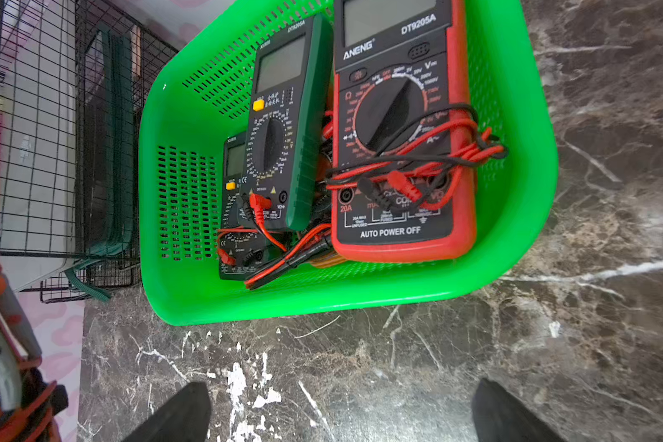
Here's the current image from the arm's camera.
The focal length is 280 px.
Tell me the up/down offset of the basket at <196, 106> relative to the end effector's line of sight in the wrist image. Give it in inches. Use signs: + is up. 2.7
Exercise: find the lateral displacement from the fingertips to the multimeter at <294, 57>. Give it in inches. Use signs: + is right. -1.6
Left or right of the claw is the basket at <196, 106>? left
What advance is still needed to bring the fingertips level with the multimeter at <294, 57>, in inches? 8.4
Along the line the hand is pointing, how far ahead of the fingertips does the basket at <196, 106> lie, in inches? 12.3
